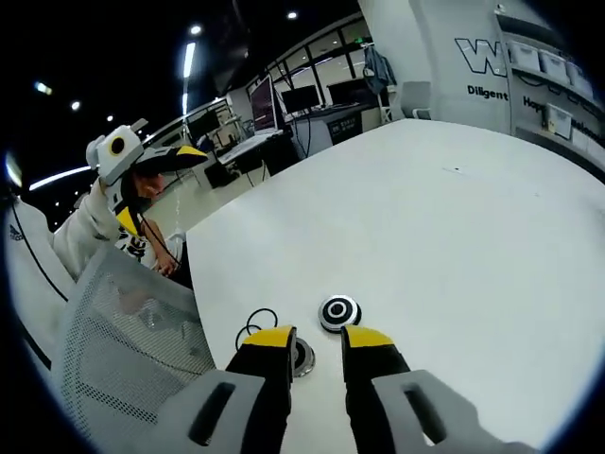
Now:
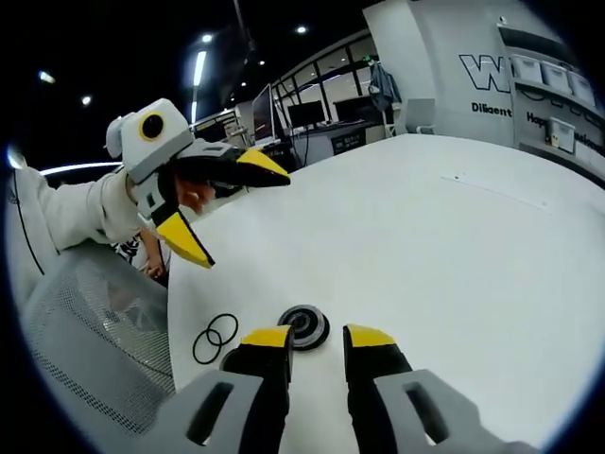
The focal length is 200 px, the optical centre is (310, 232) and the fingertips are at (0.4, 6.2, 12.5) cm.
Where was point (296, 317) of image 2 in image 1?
[333, 305]
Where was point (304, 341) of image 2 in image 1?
[340, 327]
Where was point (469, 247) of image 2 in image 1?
[468, 238]
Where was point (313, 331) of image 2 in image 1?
[349, 317]
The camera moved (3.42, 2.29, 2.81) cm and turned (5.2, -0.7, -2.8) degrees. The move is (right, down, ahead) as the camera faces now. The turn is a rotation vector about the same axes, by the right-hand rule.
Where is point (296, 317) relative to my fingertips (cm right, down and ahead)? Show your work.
Match in image 1: (333, 305)
Lens distortion: small
Without the rotation = (333, 305) rotated by (-5.2, 0.7, 2.8) degrees = (332, 328)
Parallax in x = 332 - 296 = 36 px
Pixels from centre = 332 - 310 = 22 px
Depth = (focal length * move right - pixels from centre * move ahead) / parallax = (200 * 3.42 - 22 * 2.81) / 36 = (684 - 61.82) / 36 = 622.18 / 36 = 17.3 cm
Right of the camera: about -1.3 cm
Down from the camera: about 7.9 cm
From the fingertips = (right, down, depth) - fingertips = (-1.3, 7.9, 17.3) - (0.4, 6.2, 12.5) = (-1.7, 1.7, 4.8) cm
Between the fingers? no
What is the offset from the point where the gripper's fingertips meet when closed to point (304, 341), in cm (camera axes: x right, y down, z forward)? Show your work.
Match in image 1: (340, 327)
Lens distortion: too large to triangulate
Estimated depth: about 14.3 cm
Right of the camera: about -0.5 cm
Down from the camera: about 8.8 cm
From the fingertips = (right, down, depth) - fingertips = (-0.5, 8.8, 14.3) - (0.4, 6.2, 12.5) = (-0.9, 2.6, 1.8) cm
Between the fingers? no
